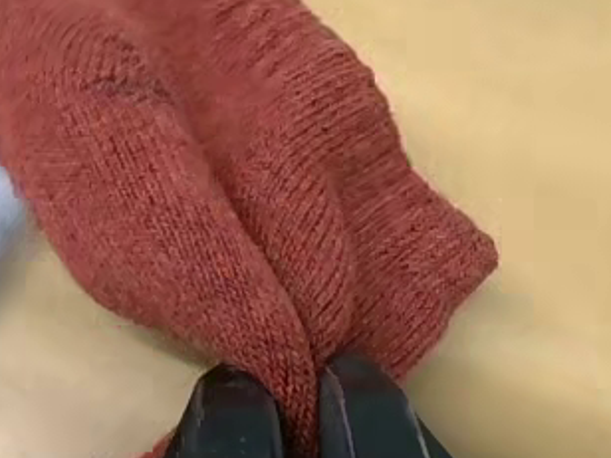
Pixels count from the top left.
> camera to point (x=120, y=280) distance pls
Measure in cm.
9.4 centimetres
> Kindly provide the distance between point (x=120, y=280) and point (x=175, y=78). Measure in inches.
1.2 inches
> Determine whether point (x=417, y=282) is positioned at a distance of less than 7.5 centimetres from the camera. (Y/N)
N
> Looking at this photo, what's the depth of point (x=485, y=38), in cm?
19.3 centimetres
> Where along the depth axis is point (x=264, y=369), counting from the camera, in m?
0.084 metres
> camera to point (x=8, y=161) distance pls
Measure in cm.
10.7 centimetres
